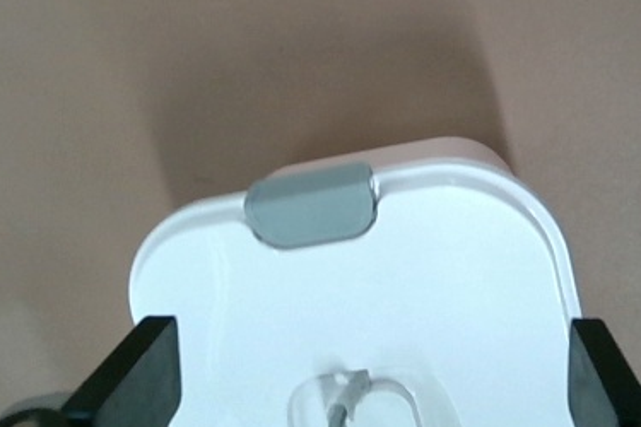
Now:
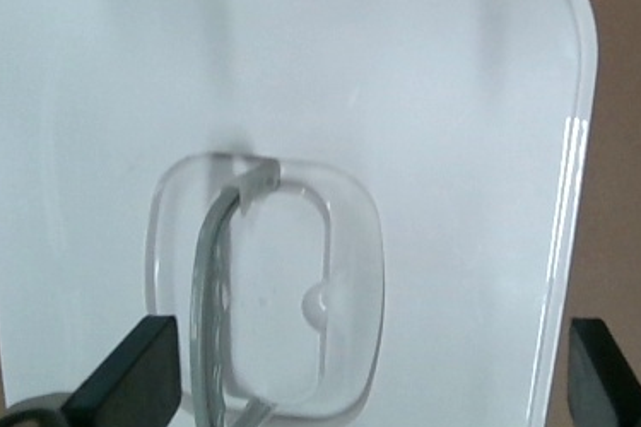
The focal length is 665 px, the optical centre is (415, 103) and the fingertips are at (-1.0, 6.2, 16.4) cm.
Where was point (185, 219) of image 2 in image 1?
[312, 424]
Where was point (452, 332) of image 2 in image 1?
out of view
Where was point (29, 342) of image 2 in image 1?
out of view
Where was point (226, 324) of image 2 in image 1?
out of view
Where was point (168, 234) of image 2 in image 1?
out of view
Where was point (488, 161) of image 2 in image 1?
[510, 340]
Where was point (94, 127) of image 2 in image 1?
[235, 376]
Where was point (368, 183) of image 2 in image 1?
[431, 370]
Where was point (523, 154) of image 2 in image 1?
[534, 330]
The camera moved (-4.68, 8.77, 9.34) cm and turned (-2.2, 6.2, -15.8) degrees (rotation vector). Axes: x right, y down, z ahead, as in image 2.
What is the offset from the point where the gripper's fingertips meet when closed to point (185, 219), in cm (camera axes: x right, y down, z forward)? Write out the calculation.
Match in image 1: (312, 424)
Lens distortion: small
Without the rotation = (312, 424) rotated by (2.2, -6.2, 15.8) degrees = (158, 352)
Shift in y = 352 − 219 = 133 px
Pixels from centre = 352 − 103 = 249 px
Depth = (focal length × move down − pixels from centre × move ahead) / shift = (665 × 8.77 − 249 × 9.34) / 133 = (5832.05 − 2325.66) / 133 = 3506.39 / 133 = 26.4 cm
Right of the camera = (x − centre x) × depth / focal length = (185 − 415) × 26.4 / 665 = -9.1 cm
Down from the camera = (y − centre y) × depth / focal length = (219 − 103) × 26.4 / 665 = 4.6 cm
From the fingertips = (right, down, depth) − fingertips = (-9.1, 4.6, 26.4) − (-1.0, 6.2, 16.4) = (-8.1, -1.6, 10.0) cm
If I closed now, would that point be between the fingertips? no
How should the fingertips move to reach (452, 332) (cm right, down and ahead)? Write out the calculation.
Match in image 1: out of view, so can't triangulate
Depth ≈ 26.7 cm
Right of the camera = (x − centre x) × depth / focal length = (452 − 415) × 26.7 / 665 = 1.5 cm
Down from the camera = (y − centre y) × depth / focal length = (332 − 103) × 26.7 / 665 = 9.2 cm
From the fingertips = (right, down, depth) − fingertips = (1.5, 9.2, 26.7) − (-1.0, 6.2, 16.4) = (2.5, 3.0, 10.3) cm
If I closed now, would that point be between the fingertips? no
